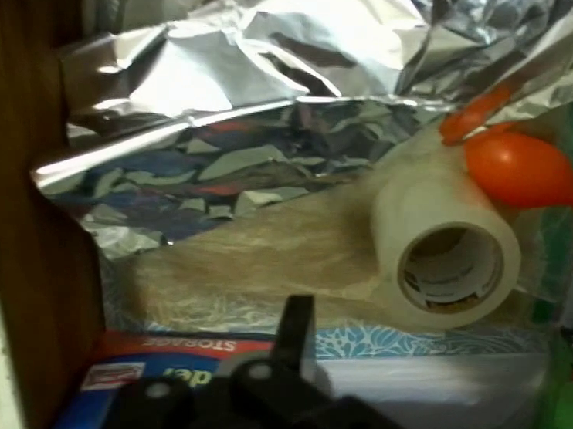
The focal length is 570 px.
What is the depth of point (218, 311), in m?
0.29
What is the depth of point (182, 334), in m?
0.29
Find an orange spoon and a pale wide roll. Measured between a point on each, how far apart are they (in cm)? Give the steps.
Orange spoon: pixel (520, 170), depth: about 25.3 cm
Pale wide roll: pixel (428, 280), depth: about 25.7 cm
Offset across the image: about 6.4 cm
Depth offset = 25.7 - 25.3 = 0.4 cm
Straight-line distance = sqrt(offset across the image^2 + depth offset^2) = sqrt(6.4^2 + 0.4^2) = 6.4 cm
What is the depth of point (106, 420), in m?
0.10
